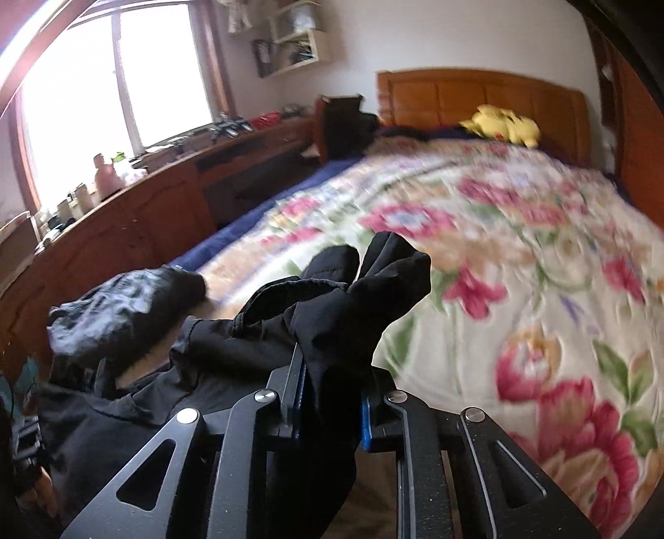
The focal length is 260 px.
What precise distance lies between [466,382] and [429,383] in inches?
1.57

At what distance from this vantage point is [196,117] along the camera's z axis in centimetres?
140.6

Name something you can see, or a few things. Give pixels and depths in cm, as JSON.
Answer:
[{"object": "wooden desk", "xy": [145, 216], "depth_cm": 93.3}, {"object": "yellow plush toy", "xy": [502, 125], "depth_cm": 100.4}, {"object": "black garment", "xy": [340, 307], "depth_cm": 9.4}]

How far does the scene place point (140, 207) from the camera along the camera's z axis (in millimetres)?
902

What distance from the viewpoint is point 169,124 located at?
1267 mm

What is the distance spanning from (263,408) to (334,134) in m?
1.480

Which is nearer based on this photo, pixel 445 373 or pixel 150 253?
pixel 445 373

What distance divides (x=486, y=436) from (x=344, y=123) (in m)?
1.583

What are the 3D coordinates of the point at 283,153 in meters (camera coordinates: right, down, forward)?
(-0.333, -0.906, 1.600)

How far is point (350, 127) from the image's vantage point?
1360 mm

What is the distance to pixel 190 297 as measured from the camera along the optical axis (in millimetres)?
481

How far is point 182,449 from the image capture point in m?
0.048

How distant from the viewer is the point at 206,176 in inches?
46.07

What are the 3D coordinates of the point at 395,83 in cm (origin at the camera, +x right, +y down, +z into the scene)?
(44.7, -137.9, 132.6)

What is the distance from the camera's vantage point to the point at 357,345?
91 millimetres

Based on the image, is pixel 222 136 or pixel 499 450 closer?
pixel 499 450

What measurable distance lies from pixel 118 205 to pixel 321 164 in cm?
105.2

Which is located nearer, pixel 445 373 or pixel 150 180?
pixel 445 373
